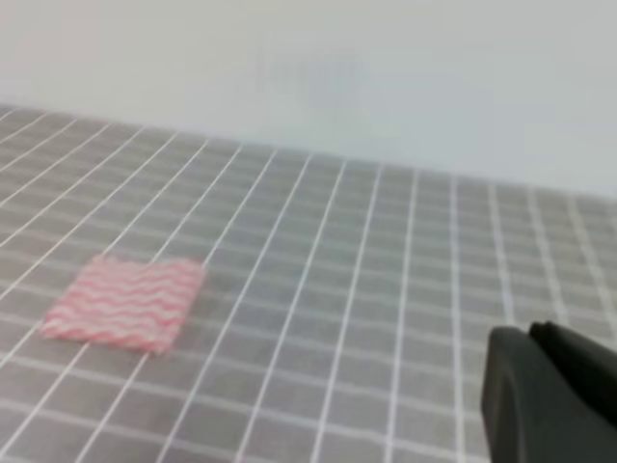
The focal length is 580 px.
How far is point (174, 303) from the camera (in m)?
0.506
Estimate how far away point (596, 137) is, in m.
0.663
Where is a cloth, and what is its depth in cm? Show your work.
Position in the image: (120, 303)
Edge pixels: (67, 292), (189, 308)
Size in the image = sqrt((189 - 67)^2 + (308 - 292)^2) = 123 px
Real size ≈ 10.7 cm
Distance from the camera = focal length * real size / size in the image = 580 * 10.7 / 123 = 50.5 cm
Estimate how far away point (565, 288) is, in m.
0.561
